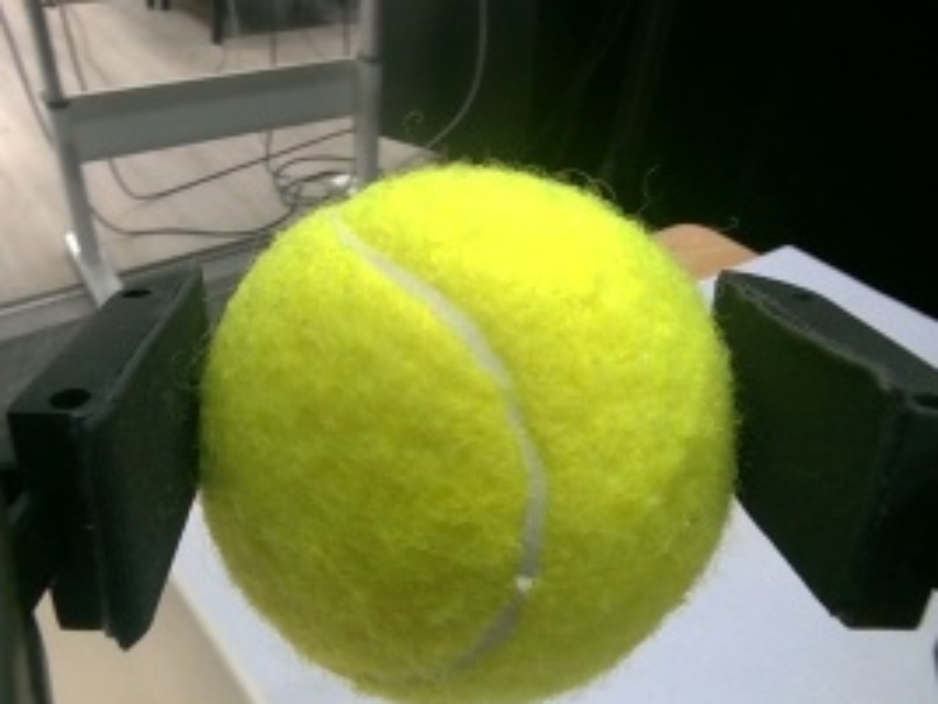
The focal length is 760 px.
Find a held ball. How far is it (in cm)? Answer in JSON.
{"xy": [467, 432], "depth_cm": 8.0}
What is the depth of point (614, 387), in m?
0.083
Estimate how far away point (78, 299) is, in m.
1.747
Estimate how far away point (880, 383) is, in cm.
7.9
